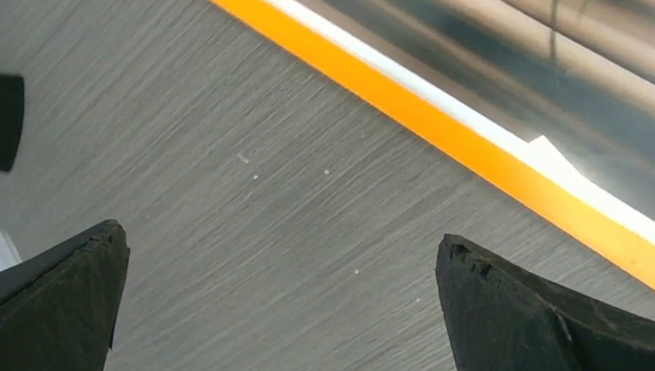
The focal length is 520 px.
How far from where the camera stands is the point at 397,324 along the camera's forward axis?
35.9cm

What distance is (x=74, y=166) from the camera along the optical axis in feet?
1.46

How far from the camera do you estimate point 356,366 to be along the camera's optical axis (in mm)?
369

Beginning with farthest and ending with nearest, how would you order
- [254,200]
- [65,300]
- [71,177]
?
[71,177] → [254,200] → [65,300]

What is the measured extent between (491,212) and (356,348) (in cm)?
13.2

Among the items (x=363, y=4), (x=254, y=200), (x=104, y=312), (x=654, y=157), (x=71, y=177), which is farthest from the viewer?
(x=71, y=177)

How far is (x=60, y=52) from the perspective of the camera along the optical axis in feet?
1.46

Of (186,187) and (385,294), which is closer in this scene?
(385,294)

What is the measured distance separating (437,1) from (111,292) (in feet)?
0.94

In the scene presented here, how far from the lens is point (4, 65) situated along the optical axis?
468mm

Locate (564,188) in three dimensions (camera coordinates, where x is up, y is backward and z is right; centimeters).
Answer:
(-0.2, -32.0, 14.1)

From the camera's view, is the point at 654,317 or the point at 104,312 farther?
the point at 654,317

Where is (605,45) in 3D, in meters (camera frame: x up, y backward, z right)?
(0.083, -0.314, 0.163)

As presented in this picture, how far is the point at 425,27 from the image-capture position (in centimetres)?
34.6

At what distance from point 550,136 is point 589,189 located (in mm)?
38

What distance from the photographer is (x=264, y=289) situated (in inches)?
15.35

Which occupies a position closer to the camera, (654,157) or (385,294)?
(654,157)

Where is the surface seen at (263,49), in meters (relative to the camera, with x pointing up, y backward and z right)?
(0.101, -0.386, -0.049)

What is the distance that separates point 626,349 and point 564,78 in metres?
0.28

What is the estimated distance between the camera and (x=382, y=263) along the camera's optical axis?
1.187ft

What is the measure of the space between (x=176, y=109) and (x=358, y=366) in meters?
0.24

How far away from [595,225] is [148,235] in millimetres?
323

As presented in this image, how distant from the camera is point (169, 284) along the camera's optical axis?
416 millimetres
